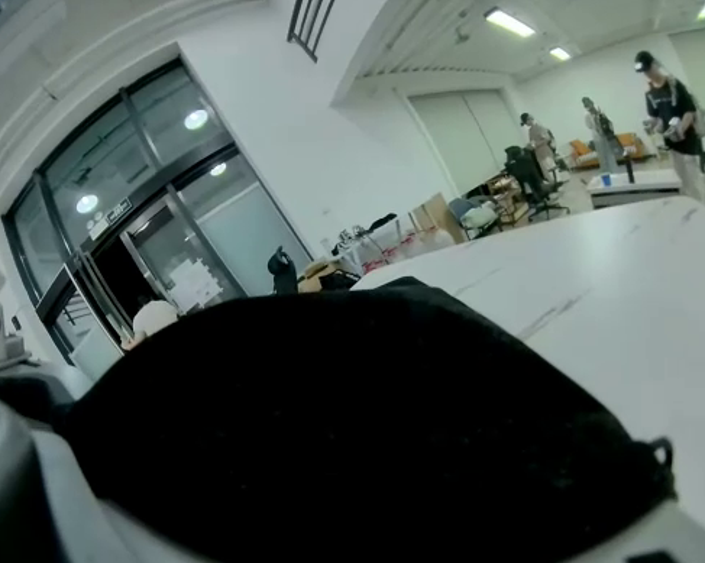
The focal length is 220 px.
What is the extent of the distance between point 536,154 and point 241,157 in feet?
14.571

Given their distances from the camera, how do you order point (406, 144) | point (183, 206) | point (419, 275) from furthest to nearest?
1. point (406, 144)
2. point (183, 206)
3. point (419, 275)

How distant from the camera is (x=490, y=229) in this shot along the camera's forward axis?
9.805 ft

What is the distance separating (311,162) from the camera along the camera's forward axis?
7.620 feet

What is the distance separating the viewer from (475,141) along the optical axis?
3287mm

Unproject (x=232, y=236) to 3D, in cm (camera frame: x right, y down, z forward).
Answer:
(-136.6, -53.7, 236.6)

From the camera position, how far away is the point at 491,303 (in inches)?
8.24

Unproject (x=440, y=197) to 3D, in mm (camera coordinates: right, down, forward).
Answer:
(1187, -1177, 2832)

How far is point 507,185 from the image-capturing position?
3.087 m

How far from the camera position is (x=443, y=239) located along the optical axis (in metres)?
1.951

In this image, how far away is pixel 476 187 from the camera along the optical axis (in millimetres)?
3344

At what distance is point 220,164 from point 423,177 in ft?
8.289

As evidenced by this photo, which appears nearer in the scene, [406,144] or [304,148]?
[304,148]

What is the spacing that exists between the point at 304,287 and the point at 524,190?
10.507 feet

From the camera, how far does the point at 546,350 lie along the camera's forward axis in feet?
0.402

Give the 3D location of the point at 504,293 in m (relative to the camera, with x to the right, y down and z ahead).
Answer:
(0.167, 0.009, 0.211)

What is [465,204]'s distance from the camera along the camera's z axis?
9.196 ft

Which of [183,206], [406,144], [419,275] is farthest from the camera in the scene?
[406,144]

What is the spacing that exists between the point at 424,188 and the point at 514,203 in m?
1.794

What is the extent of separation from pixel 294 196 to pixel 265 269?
0.892 m

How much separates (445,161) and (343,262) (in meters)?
2.482

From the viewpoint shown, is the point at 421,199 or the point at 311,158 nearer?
the point at 311,158

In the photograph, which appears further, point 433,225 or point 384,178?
point 384,178
